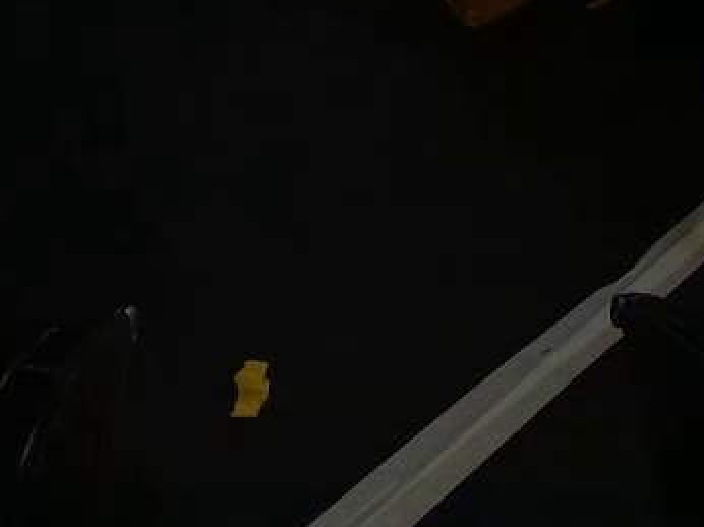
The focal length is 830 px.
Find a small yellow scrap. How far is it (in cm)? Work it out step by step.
Pixel: (253, 379)
Endpoints: (247, 418), (254, 360)
Size in pixels = √((254 − 247)² + (418 − 360)²) = 58 px
Physical size ≈ 3.9 cm
Distance from the camera = focal length × physical size / size in pixels = 830 × 3.9 / 58 = 55.8 cm
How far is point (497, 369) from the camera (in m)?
0.599
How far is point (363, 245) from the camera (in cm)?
58.5
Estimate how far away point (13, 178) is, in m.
0.532
